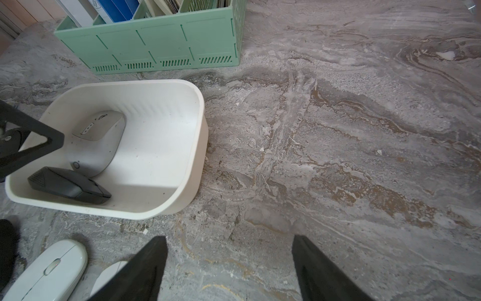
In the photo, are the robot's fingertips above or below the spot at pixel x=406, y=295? above
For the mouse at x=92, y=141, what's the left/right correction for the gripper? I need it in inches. left by 8.1 in
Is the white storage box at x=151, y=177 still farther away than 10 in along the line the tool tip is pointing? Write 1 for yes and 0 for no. 0
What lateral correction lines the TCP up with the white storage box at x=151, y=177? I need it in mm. left by 119 mm
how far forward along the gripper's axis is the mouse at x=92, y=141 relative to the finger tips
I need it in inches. 6.4 in
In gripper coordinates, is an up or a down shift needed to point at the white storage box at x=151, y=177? down
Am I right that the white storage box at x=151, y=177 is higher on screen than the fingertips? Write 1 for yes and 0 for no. 1
